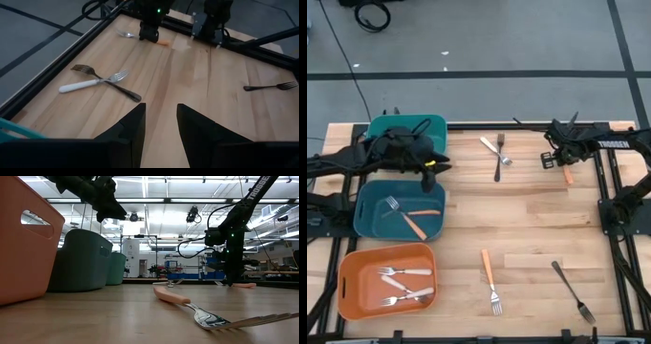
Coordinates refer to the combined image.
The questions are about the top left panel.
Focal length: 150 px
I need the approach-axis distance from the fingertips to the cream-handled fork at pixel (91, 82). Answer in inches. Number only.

10.1

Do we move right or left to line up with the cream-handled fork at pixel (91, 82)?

left

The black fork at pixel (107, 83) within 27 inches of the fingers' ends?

Yep.

